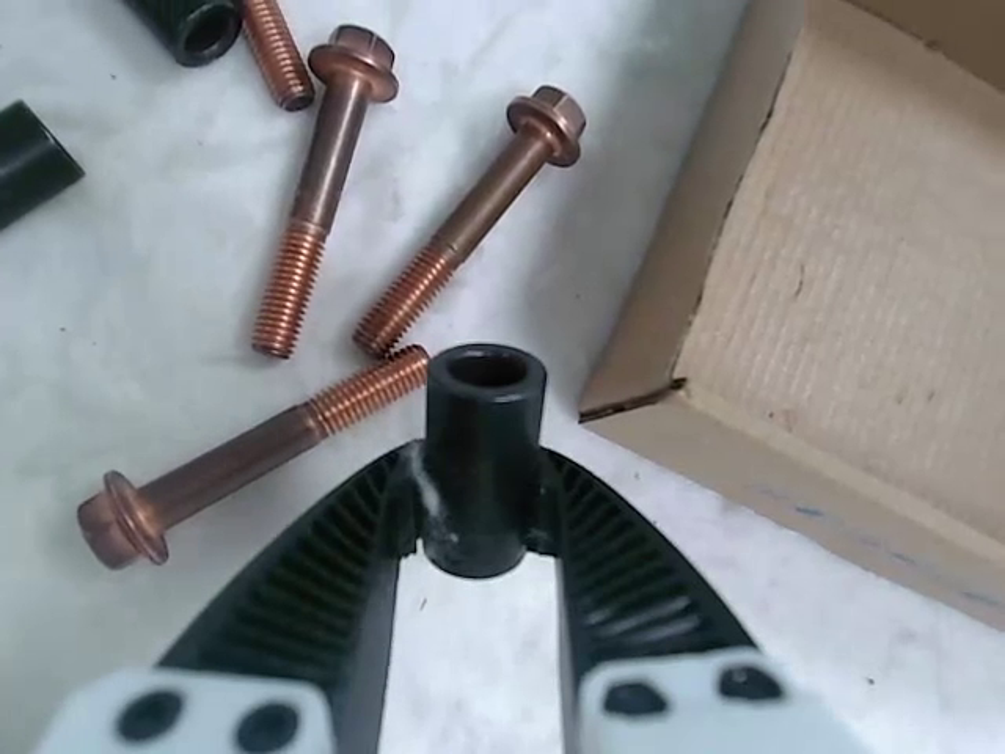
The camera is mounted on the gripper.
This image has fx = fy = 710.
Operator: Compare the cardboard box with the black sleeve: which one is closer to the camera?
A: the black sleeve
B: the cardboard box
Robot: A
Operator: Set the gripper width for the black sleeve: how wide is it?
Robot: 2.2 centimeters
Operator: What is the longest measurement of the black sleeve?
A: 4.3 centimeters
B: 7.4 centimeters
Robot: A
